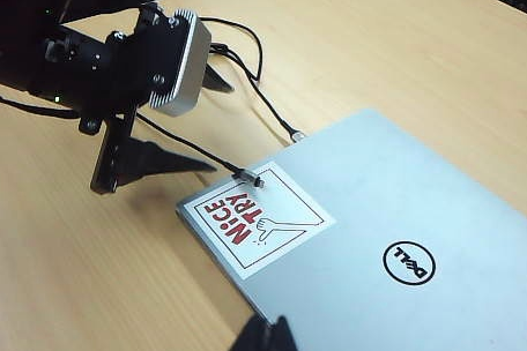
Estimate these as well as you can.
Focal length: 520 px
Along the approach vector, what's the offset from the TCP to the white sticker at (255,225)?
Around 256 millimetres.

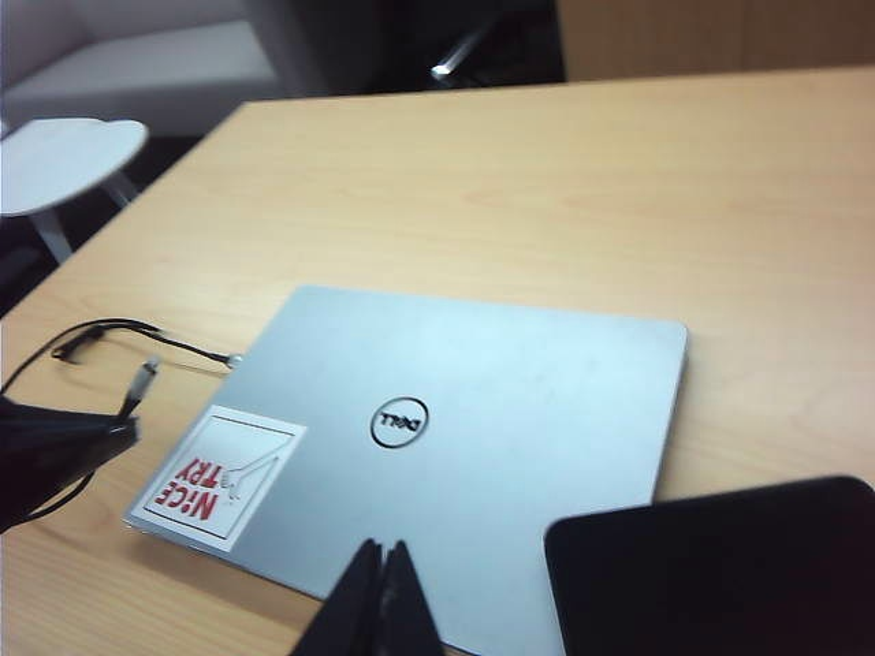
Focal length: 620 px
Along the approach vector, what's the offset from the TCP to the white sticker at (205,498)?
Around 220 millimetres.

